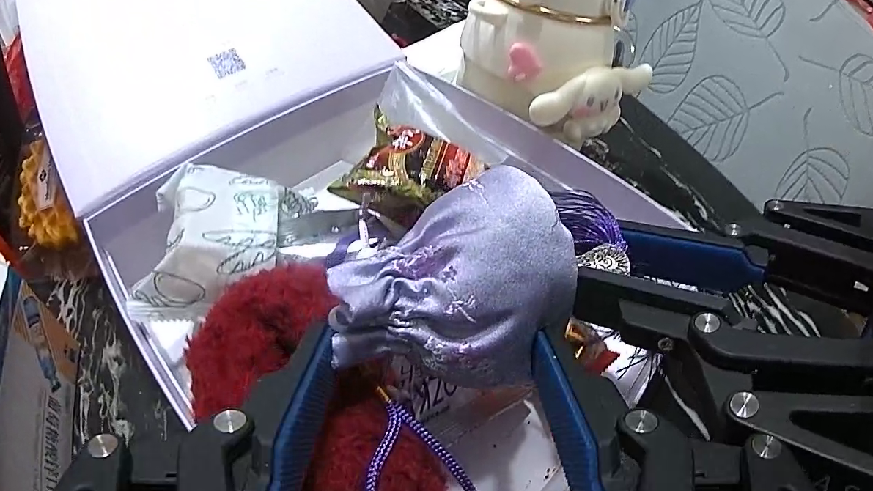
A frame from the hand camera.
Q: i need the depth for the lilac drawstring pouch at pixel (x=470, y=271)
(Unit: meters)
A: 0.104 meters
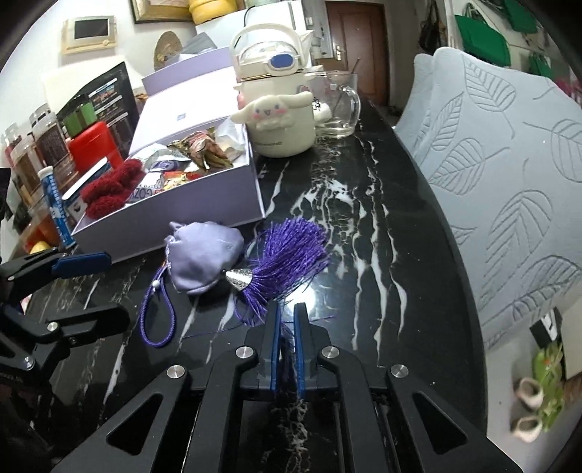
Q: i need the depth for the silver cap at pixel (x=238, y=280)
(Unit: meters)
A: 0.155 meters
